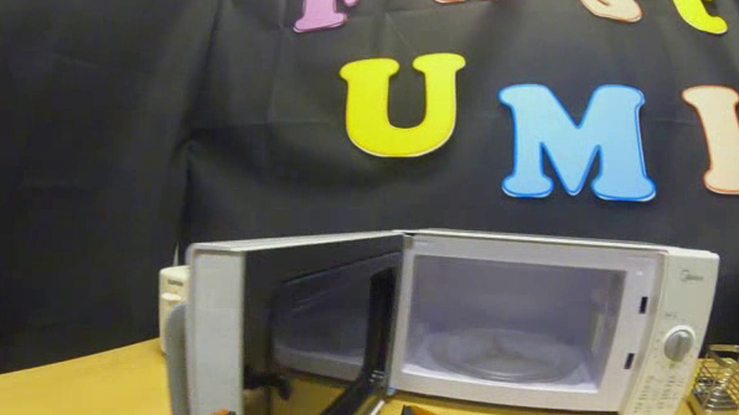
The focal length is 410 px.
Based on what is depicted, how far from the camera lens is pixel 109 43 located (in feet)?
2.638

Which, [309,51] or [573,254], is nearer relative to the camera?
[573,254]

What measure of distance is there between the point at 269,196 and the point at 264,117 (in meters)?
0.254

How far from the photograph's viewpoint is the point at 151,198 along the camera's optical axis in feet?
3.107

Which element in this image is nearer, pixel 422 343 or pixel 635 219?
pixel 422 343

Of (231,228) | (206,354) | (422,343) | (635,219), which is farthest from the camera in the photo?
(231,228)

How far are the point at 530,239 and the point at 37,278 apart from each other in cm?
91.7

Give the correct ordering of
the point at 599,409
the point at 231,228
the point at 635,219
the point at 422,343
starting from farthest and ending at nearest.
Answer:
1. the point at 231,228
2. the point at 635,219
3. the point at 422,343
4. the point at 599,409

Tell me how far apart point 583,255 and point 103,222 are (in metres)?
0.954

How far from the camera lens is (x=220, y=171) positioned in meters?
1.043

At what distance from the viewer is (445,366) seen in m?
0.476

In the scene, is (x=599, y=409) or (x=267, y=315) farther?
(x=599, y=409)

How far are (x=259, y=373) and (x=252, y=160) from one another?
3.052 ft

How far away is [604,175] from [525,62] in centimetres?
35.3

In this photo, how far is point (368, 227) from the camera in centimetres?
93.7

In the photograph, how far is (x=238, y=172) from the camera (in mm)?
1036

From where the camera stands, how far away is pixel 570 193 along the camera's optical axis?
793mm

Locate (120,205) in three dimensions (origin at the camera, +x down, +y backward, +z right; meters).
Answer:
(-0.023, -0.863, -0.602)

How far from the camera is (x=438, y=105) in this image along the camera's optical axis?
93.0 centimetres

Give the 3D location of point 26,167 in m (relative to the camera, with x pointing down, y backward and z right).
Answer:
(-0.128, -0.636, -0.716)

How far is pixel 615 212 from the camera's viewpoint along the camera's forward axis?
747 millimetres

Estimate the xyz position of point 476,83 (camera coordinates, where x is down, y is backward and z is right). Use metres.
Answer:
(-0.341, -0.908, 0.259)

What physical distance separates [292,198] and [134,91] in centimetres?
53.7
